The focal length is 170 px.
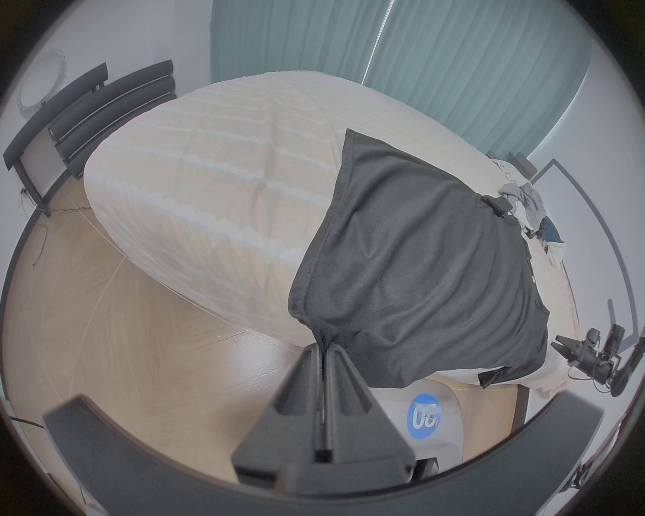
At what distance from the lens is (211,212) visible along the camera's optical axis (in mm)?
160

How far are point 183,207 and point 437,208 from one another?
337 millimetres

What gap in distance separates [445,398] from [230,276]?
472 mm

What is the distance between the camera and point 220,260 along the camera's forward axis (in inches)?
6.45

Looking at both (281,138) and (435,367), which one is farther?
(281,138)

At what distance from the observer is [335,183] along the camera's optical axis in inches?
8.51

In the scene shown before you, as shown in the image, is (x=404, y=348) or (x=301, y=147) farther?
(x=301, y=147)

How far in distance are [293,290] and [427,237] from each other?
0.571 ft

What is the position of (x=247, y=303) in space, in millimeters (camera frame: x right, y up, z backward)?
(-95, -58, -210)

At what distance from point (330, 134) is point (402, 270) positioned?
10.91 inches

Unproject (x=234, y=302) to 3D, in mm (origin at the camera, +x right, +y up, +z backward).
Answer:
(-122, -62, -226)

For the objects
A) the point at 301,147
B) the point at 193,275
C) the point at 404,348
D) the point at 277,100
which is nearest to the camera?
the point at 404,348

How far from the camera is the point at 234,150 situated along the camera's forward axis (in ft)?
0.676

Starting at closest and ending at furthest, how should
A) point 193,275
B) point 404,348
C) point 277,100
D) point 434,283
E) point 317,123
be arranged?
point 404,348
point 434,283
point 193,275
point 317,123
point 277,100

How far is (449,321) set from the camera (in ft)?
0.522

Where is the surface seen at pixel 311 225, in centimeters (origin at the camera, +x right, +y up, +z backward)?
(-0.9, 3.4, -17.8)

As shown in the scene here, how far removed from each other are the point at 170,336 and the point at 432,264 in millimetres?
675

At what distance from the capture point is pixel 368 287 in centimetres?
15.5

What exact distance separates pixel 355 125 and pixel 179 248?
423 mm

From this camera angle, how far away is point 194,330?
434 mm

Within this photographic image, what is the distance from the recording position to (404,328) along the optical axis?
14.9cm

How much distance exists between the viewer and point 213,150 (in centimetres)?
19.8

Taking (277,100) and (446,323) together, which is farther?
(277,100)
